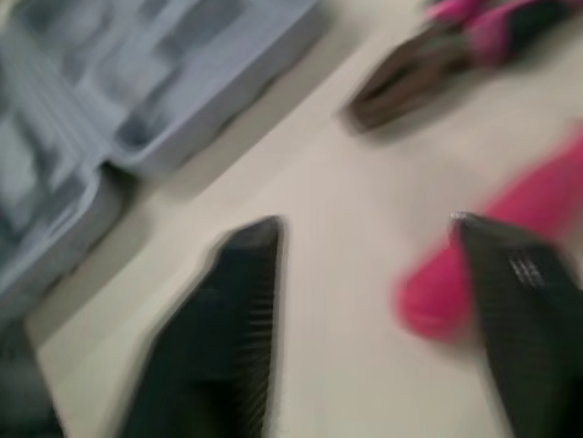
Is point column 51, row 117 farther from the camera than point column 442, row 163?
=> Yep.
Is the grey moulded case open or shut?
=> Open
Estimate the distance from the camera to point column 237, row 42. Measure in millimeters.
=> 243 millimeters.
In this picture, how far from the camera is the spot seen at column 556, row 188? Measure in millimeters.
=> 138 millimeters.
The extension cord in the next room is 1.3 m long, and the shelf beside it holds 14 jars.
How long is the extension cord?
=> 1.3 m
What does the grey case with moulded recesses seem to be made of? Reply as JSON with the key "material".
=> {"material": "plastic"}
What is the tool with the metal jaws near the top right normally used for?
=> It is used for gripping, bending or cutting things such as wire.
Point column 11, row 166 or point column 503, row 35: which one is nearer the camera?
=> Point column 503, row 35.
